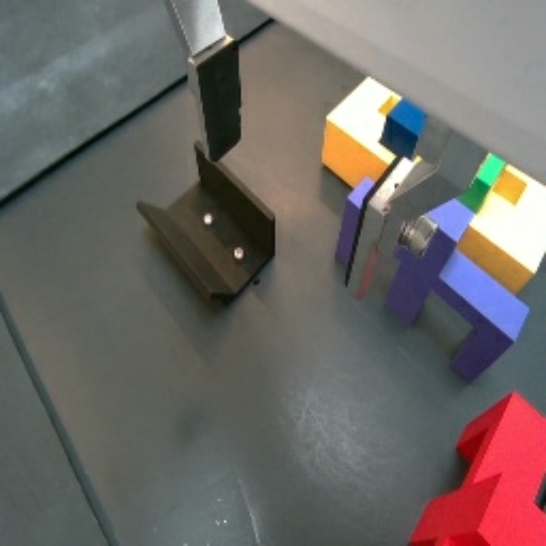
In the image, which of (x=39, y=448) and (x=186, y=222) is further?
(x=186, y=222)

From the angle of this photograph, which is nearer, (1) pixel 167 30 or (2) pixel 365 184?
(2) pixel 365 184

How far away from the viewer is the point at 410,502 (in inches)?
10.25

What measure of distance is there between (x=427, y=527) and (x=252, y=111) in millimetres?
405

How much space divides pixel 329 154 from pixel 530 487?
29.6 cm

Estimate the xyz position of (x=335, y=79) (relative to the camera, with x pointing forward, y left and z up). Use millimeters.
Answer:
(495, -103, 216)

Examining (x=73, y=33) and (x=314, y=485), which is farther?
(x=73, y=33)

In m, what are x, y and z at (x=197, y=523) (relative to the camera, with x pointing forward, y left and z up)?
(0.255, 0.054, -0.145)

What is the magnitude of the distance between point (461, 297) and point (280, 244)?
17.9cm

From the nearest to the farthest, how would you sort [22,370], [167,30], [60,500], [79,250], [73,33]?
[60,500], [22,370], [79,250], [73,33], [167,30]

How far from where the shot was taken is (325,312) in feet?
1.088

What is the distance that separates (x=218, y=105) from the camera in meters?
0.163

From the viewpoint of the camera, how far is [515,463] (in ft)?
0.686

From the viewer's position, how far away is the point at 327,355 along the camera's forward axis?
0.313 m

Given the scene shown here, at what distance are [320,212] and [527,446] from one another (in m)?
0.245

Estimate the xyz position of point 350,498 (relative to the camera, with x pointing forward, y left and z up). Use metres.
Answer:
(0.262, -0.067, -0.134)

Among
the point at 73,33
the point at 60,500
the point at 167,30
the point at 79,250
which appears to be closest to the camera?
the point at 60,500

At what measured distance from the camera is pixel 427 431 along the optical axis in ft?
0.927

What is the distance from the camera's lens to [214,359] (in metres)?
0.312

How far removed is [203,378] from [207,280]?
0.068 meters

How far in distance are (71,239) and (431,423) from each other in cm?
39.3

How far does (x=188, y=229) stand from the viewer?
0.369 meters

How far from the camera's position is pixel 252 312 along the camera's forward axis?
332 millimetres
